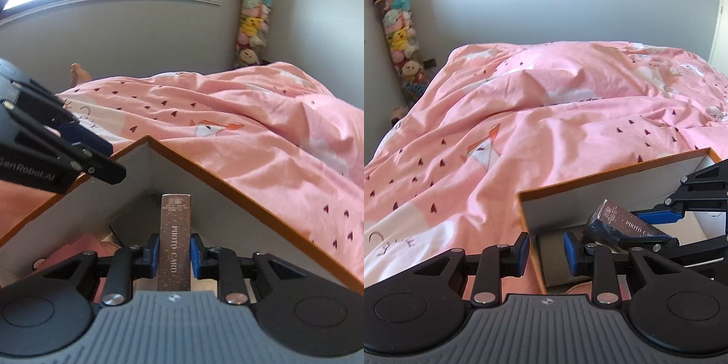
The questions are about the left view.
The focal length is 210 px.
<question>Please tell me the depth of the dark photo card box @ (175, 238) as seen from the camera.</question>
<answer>Maybe 119 mm.</answer>
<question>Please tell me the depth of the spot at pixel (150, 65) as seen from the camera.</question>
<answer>Maybe 1146 mm.</answer>
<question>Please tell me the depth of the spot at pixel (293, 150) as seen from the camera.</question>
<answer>Maybe 343 mm.</answer>
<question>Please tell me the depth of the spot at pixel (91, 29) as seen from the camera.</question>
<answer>Maybe 793 mm.</answer>
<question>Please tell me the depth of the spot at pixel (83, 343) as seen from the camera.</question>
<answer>Maybe 33 mm.</answer>
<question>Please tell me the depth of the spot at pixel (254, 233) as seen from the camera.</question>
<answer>Maybe 169 mm.</answer>
